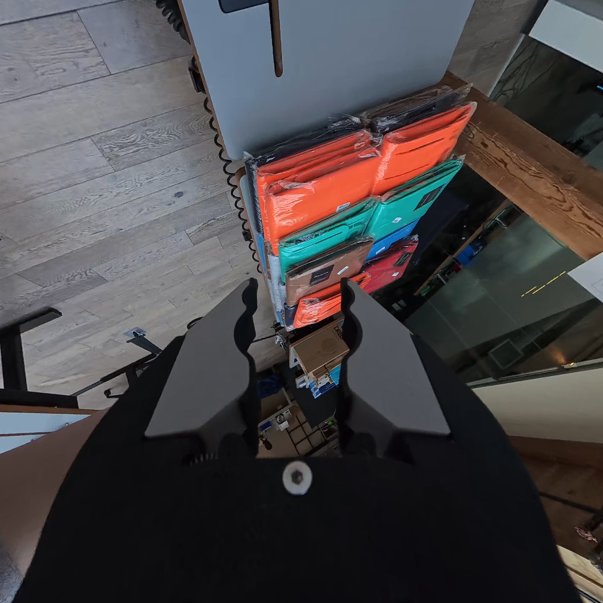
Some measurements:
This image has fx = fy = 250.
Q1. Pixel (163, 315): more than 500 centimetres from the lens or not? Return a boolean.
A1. False

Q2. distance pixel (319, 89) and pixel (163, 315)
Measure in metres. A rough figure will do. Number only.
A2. 2.24

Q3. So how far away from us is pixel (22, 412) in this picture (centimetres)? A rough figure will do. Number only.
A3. 102

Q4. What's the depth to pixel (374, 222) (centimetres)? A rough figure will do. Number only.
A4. 92

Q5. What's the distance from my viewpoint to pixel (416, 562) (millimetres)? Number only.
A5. 40

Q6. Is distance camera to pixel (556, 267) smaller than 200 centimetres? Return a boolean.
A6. False

